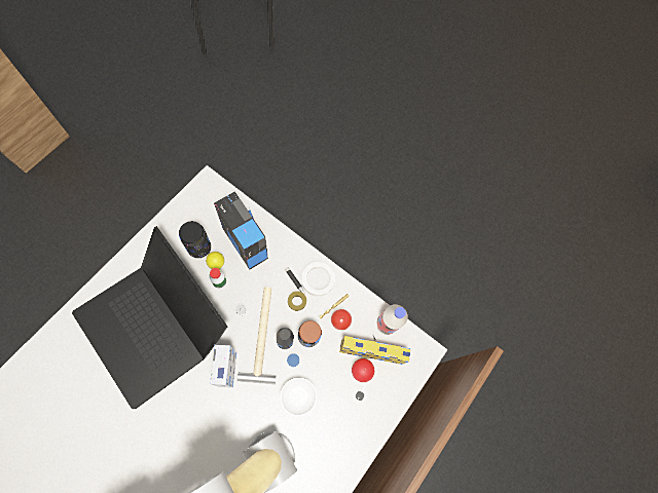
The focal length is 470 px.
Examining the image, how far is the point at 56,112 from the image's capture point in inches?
96.49

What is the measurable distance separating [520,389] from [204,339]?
156.7 cm

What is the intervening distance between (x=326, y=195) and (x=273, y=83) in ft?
2.410

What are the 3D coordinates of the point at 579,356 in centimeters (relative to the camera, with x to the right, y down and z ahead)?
(120.3, 53.1, 226.6)

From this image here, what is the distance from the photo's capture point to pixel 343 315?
55.17 inches

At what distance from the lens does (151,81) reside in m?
2.561

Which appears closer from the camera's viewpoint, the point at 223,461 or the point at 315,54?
the point at 223,461

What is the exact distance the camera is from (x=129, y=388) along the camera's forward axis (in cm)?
132.8

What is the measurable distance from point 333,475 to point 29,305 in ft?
5.345

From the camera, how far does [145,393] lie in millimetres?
1327

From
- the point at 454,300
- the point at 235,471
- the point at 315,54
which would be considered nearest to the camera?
the point at 235,471

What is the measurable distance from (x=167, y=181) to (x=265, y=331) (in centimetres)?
129.7

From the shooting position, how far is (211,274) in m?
1.357

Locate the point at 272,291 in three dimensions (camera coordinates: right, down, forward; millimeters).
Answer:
(-174, 139, 1467)

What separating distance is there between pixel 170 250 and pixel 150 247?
0.107 meters

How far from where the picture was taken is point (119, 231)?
2272mm

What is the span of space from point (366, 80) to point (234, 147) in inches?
33.52

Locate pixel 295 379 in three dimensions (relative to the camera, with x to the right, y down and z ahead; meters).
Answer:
(-0.095, 0.380, 1.348)

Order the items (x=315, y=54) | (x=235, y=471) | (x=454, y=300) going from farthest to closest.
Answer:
(x=315, y=54) → (x=454, y=300) → (x=235, y=471)

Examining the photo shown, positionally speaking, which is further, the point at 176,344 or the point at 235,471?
the point at 176,344

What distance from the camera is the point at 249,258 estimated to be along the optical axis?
1.380 meters

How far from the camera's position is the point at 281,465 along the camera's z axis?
3.822ft
